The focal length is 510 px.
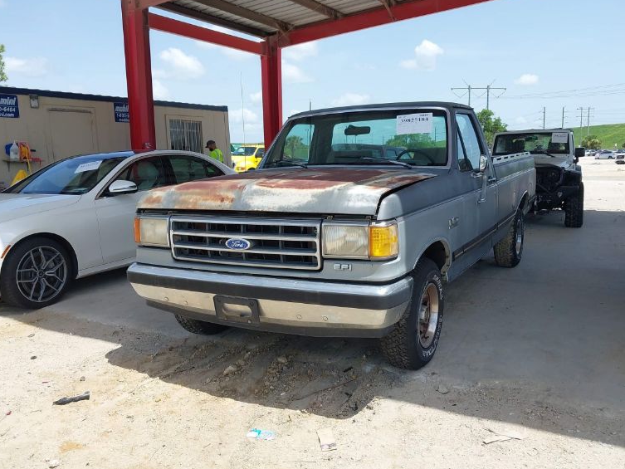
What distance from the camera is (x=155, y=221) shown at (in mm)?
3603

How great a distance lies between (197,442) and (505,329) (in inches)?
109

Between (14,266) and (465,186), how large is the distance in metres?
4.34

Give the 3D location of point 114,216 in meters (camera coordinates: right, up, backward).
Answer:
(-2.28, 0.21, -5.93)

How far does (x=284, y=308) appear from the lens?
304cm

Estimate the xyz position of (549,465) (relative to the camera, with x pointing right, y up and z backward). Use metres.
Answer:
(1.19, -1.16, -2.52)

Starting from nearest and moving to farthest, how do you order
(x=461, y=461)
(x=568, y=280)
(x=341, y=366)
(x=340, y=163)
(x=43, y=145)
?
1. (x=461, y=461)
2. (x=341, y=366)
3. (x=340, y=163)
4. (x=568, y=280)
5. (x=43, y=145)

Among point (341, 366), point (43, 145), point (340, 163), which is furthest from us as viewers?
point (43, 145)

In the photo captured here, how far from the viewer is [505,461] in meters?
2.56

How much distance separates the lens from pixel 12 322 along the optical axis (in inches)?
196

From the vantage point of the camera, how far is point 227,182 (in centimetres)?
361

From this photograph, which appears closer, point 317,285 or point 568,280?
point 317,285

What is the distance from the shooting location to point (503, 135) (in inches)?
427

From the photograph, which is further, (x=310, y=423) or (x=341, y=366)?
(x=341, y=366)

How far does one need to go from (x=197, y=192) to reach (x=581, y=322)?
3480mm

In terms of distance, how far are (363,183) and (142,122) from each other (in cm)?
920

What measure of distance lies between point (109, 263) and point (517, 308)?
449 centimetres

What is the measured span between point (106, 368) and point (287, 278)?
175cm

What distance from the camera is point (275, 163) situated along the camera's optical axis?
187 inches

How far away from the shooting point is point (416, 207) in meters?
3.20

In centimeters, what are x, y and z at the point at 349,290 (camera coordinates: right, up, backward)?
(21, -32, -288)

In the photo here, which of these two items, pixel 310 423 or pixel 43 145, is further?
pixel 43 145

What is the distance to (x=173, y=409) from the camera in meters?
3.22
